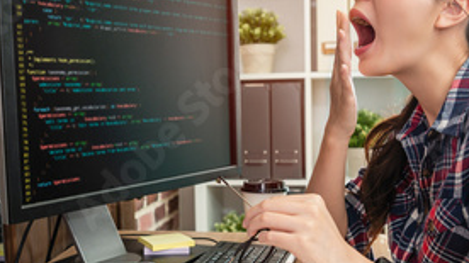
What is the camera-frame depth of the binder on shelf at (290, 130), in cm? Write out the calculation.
Edges: (287, 80), (288, 179)
True size across the view ≈ 37.7 cm
Size in pixels = √((288 − 287)² + (179 − 80)²) = 99 px
Focal length ≈ 610 px
Depth = focal length × true size ÷ size in pixels = 610 × 37.7 ÷ 99 = 232.3 cm
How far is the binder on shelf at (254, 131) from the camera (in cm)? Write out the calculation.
Edges: (255, 82), (256, 180)
True size across the view ≈ 37.9 cm
Size in pixels = √((256 − 255)² + (180 − 82)²) = 98 px
Depth = focal length × true size ÷ size in pixels = 610 × 37.9 ÷ 98 = 235.9 cm
